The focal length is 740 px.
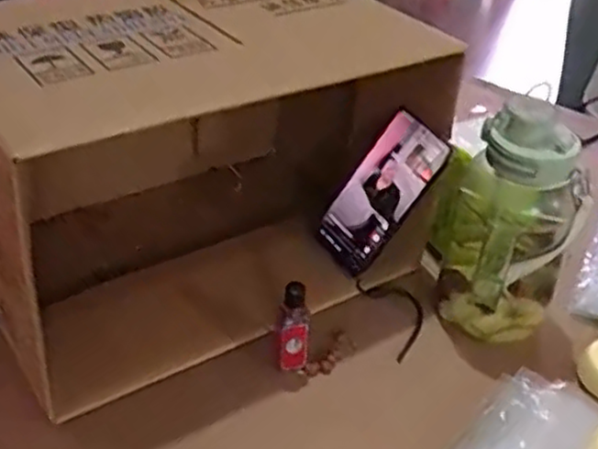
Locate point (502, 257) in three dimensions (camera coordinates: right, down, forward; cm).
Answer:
(17.5, 2.9, 64.0)

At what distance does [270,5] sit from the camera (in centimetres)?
66.5

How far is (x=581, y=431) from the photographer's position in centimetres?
57.2

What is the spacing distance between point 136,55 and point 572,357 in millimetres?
460

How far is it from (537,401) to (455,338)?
11.7 centimetres

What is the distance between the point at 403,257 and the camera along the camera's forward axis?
2.408ft

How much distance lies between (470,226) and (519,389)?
152 millimetres

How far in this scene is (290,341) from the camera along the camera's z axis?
61.8 cm

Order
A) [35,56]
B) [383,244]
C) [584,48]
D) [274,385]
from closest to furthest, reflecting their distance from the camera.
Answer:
[35,56]
[274,385]
[383,244]
[584,48]

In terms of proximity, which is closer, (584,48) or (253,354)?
(253,354)

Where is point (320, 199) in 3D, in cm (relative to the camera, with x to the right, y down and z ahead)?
(2.3, -2.6, 78.4)

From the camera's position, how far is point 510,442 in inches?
22.51

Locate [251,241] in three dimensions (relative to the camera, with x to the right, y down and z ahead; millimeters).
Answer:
(-49, 17, 767)

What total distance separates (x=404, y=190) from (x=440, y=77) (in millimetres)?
116

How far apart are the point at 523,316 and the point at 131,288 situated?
364 millimetres

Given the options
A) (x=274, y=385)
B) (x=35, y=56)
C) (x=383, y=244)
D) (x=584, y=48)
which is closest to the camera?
(x=35, y=56)

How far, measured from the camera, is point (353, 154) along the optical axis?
2.421 ft

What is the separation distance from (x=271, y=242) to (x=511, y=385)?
0.911ft

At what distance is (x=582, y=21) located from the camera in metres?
1.425

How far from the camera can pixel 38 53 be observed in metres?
0.568

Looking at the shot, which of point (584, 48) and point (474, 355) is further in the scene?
point (584, 48)

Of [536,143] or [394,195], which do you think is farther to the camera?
[394,195]

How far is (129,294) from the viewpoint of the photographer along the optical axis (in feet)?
2.231
